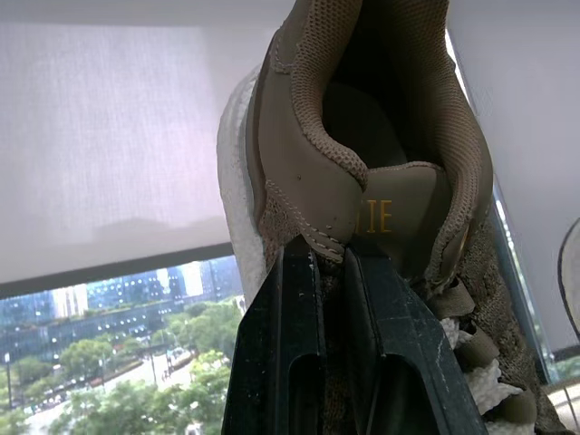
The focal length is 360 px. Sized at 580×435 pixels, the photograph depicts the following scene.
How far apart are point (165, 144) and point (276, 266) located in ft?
2.445

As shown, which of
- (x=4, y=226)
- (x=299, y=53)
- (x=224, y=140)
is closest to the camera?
(x=299, y=53)

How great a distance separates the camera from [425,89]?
0.103 m

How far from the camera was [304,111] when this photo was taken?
0.288 ft

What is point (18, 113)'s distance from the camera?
2.198 ft

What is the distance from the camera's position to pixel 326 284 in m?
0.086

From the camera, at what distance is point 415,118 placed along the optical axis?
0.109 meters

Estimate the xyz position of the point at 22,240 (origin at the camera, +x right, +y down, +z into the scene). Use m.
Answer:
(-0.489, 0.039, 0.634)

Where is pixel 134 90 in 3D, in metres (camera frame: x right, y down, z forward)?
(-0.340, -0.274, 0.755)

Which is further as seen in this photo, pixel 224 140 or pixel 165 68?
pixel 165 68

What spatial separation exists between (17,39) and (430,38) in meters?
0.880

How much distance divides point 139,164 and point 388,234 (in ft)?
2.389

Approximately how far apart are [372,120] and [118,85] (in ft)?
2.548

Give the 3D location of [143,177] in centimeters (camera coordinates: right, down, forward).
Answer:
(-30.7, -8.5, 72.9)

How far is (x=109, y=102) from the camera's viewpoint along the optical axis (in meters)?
0.731

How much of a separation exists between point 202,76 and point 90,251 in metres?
0.450

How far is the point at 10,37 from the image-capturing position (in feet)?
2.247

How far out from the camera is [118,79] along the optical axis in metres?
0.748

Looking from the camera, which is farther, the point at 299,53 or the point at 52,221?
the point at 52,221

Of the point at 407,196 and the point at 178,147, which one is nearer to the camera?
the point at 407,196

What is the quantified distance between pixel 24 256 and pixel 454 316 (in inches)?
29.61

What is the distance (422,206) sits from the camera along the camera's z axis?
9.8 centimetres

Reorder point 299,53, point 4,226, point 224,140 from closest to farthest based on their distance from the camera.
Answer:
1. point 299,53
2. point 224,140
3. point 4,226
